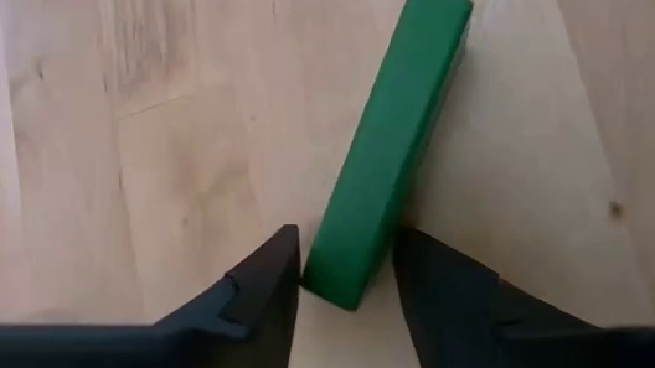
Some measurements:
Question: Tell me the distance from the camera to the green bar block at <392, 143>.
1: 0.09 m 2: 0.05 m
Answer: 1

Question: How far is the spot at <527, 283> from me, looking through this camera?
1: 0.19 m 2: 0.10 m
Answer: 2

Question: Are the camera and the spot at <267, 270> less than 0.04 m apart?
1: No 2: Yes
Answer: 1

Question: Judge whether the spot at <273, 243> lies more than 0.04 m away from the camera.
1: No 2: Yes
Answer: 2

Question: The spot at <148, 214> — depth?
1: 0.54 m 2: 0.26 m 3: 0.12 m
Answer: 3

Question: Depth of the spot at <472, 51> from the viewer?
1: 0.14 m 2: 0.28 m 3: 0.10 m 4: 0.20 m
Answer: 3

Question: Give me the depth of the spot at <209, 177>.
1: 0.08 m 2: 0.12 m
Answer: 2

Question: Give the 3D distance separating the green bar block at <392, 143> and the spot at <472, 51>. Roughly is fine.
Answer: 0.04 m.

